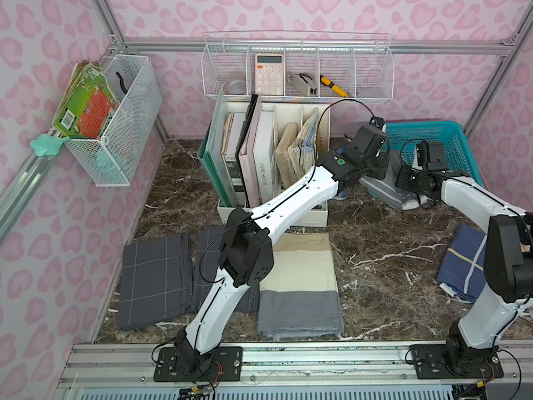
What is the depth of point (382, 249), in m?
0.938
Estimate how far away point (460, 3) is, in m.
0.900
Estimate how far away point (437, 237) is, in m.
0.962
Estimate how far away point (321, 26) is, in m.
0.947
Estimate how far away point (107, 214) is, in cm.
92.7
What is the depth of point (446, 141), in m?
1.109
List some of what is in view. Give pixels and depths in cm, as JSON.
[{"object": "cream and grey folded pillowcase", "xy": [303, 301], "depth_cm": 83.0}, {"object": "yellow utility knife", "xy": [336, 89], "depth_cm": 99.6}, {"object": "grey stapler", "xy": [301, 80], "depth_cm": 100.9}, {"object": "clear tape roll", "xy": [237, 88], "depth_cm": 100.0}, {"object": "mint green clip", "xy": [44, 147], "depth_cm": 63.2}, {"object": "green folder", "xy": [210, 156], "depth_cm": 77.2}]
